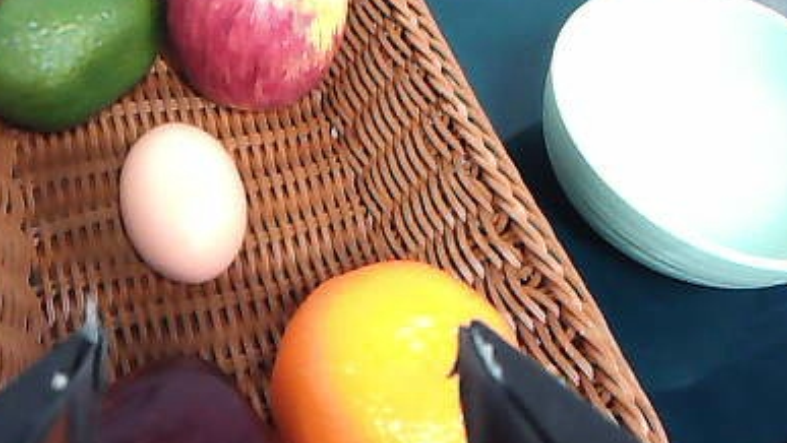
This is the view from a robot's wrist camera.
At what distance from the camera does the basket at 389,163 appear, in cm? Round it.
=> 36 cm
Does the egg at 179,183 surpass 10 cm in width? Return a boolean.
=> False
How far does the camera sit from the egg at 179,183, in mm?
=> 314 mm
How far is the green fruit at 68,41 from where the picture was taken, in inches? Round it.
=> 13 in
